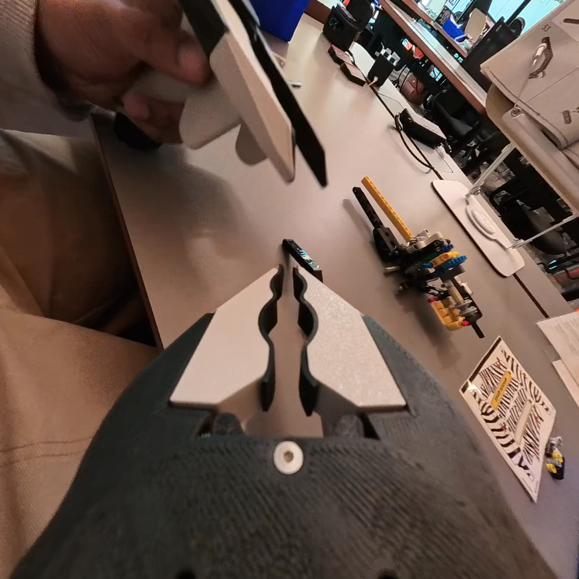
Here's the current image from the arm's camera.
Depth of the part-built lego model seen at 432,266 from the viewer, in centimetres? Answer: About 25.2 cm from the camera.
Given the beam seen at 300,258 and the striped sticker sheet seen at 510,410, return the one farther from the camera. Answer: The striped sticker sheet is the more distant one.
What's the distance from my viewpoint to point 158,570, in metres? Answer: 0.037 m, roughly.
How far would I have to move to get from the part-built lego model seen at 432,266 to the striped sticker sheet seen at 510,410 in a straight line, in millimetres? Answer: Just about 181 mm.
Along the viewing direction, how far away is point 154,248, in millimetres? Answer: It's about 167 mm away.
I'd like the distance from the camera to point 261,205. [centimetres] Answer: The depth is 23.4 cm.
